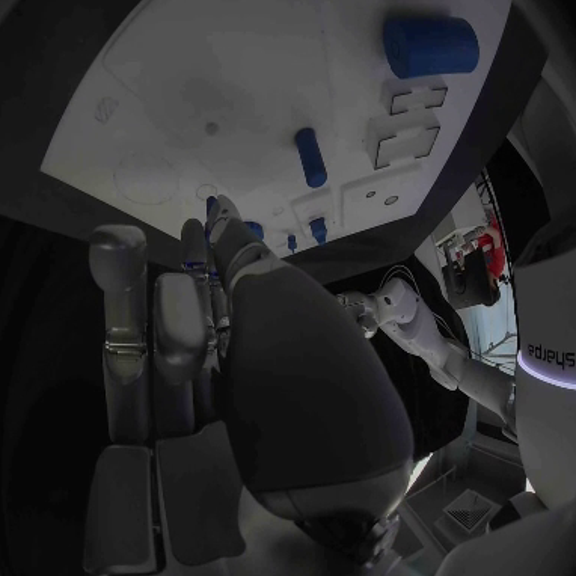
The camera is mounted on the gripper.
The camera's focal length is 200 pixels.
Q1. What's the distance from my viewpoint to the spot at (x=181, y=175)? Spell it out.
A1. six inches

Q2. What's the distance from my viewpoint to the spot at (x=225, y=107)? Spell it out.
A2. four inches

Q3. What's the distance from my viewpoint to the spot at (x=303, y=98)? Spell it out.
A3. five inches

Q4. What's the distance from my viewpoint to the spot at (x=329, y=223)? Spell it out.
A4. thirteen inches

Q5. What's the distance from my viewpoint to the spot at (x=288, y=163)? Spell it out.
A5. seven inches

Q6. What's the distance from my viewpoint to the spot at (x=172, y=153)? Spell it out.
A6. five inches

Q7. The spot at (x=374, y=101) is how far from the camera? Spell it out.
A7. five inches

